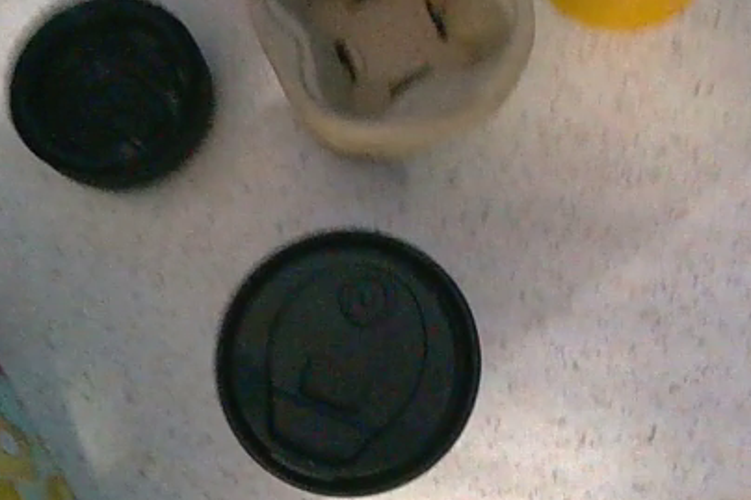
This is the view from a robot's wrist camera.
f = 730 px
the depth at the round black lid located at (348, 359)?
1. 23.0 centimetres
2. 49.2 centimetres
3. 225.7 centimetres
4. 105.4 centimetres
1
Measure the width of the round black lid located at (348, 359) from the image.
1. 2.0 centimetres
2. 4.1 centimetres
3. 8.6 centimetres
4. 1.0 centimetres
3
